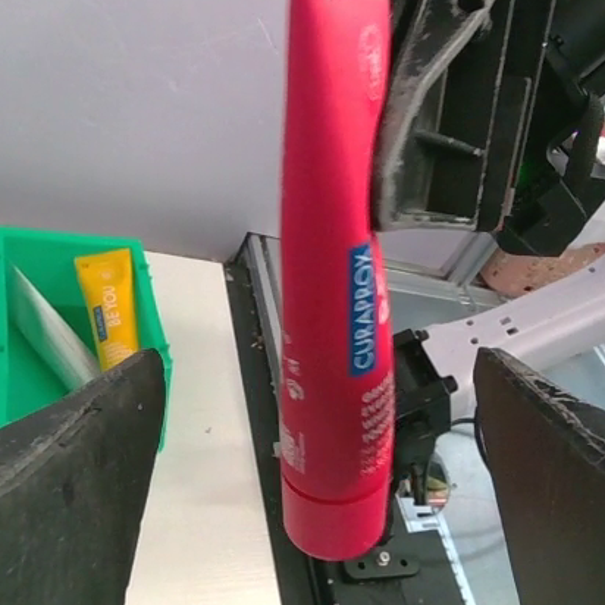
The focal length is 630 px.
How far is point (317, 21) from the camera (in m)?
0.108
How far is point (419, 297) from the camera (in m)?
0.817
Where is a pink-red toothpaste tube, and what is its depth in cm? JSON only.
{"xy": [338, 394], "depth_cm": 14.3}
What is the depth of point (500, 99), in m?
0.197
